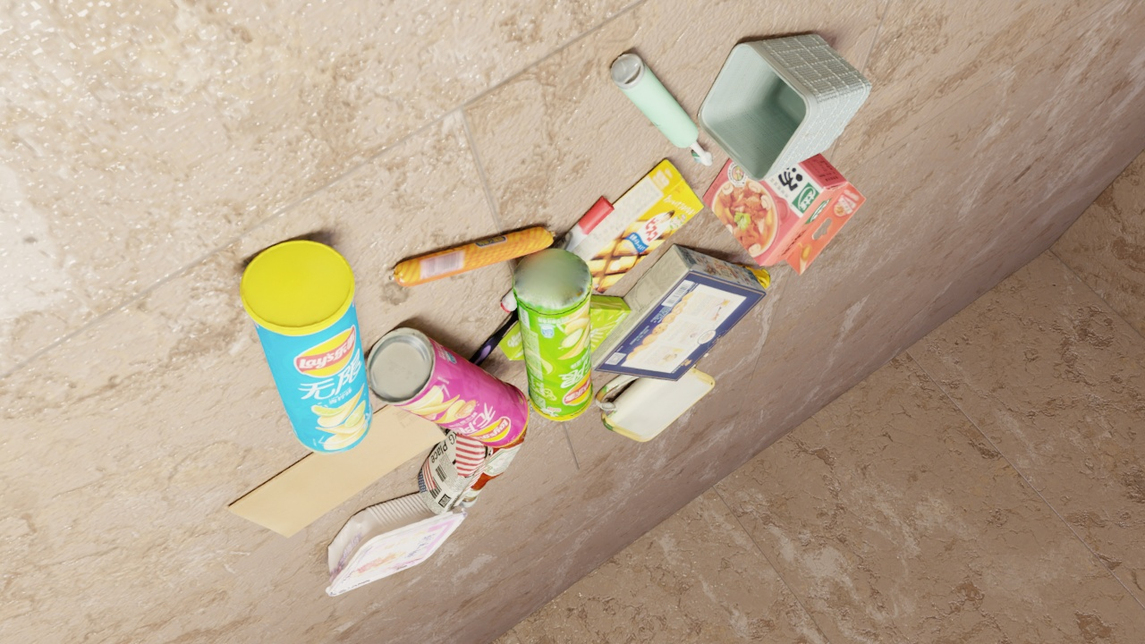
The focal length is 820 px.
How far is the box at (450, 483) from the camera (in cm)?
100.3
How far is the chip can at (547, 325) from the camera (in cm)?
79.7
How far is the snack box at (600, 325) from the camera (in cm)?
91.2
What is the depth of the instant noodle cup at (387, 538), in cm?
107.7
